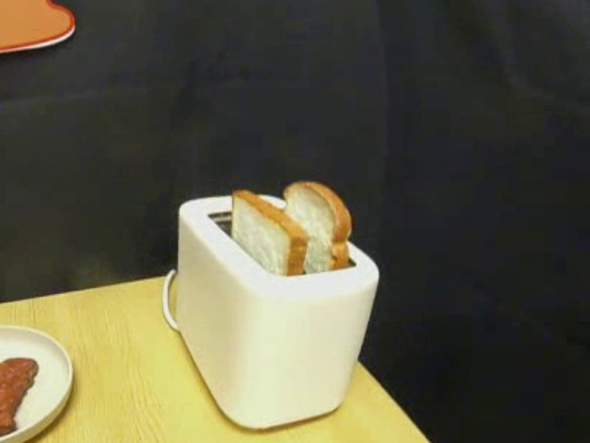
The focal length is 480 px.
Estimate how far from the lens point (x=443, y=360) is. around 76.0 centimetres
Of point (x=357, y=298) and point (x=114, y=344), which has the smaller depth? point (x=357, y=298)
please estimate depth for point (x=376, y=132) around 76.7 centimetres
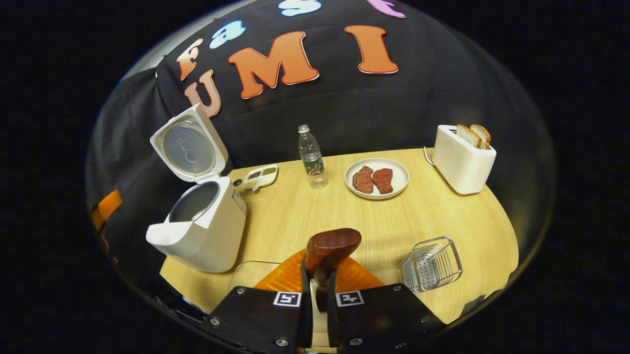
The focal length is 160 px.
Estimate how far from the lens point (x=316, y=276) is. around 9.7 centimetres
Of point (x=425, y=222) and point (x=241, y=231), which has the smaller depth? point (x=425, y=222)
please estimate depth for point (x=382, y=196) around 38.2 centimetres
